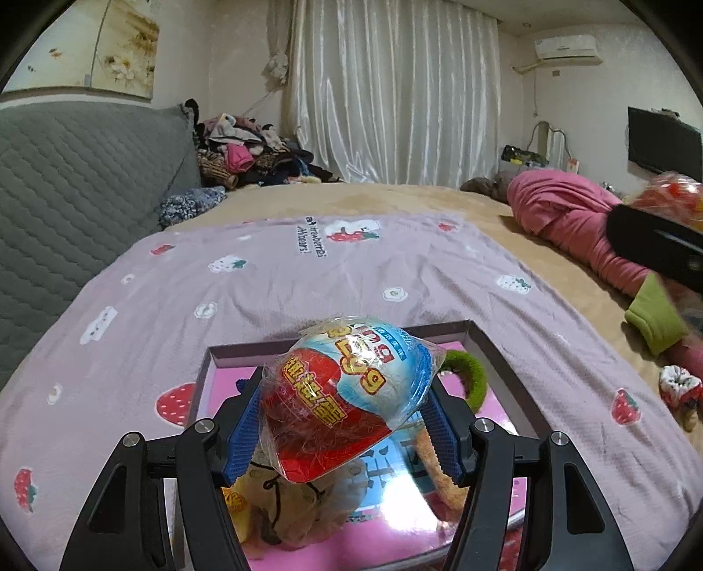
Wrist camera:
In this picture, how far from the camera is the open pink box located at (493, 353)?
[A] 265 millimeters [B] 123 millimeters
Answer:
A
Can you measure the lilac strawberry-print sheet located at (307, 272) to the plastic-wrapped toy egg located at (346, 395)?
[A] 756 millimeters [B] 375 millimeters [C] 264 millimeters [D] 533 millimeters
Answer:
B
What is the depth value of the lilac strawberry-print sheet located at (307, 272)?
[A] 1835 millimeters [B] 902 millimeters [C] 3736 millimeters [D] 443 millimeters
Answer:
D
